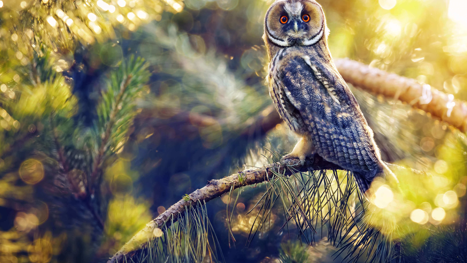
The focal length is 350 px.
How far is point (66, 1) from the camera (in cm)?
35.1
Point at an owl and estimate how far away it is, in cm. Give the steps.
Pixel: (315, 91)
Endpoints: (276, 1), (363, 191)
Span in the image = √((363 - 276)² + (191 - 1)²) = 209 px
Real span ≈ 30.0 cm
Depth = focal length · real span / span in the image = 350 · 30.0 / 209 = 50.2 cm
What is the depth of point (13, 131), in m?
0.346
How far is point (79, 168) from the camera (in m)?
0.435
